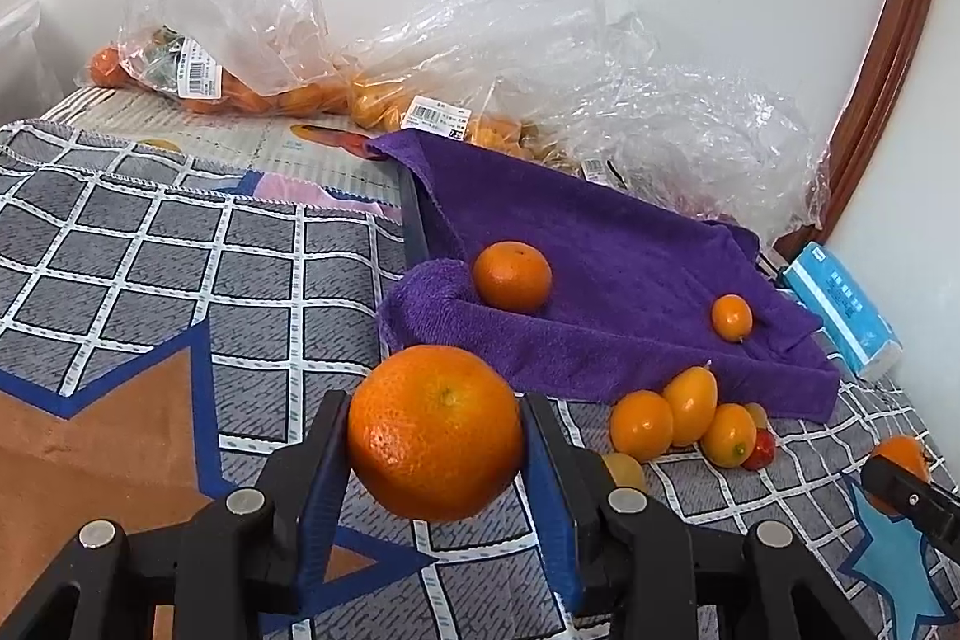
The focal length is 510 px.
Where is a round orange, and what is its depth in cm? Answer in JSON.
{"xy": [434, 432], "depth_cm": 9.7}
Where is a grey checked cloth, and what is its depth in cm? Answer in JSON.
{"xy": [129, 265], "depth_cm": 20.5}
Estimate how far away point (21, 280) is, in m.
0.169
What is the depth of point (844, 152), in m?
0.584
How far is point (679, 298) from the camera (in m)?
0.357
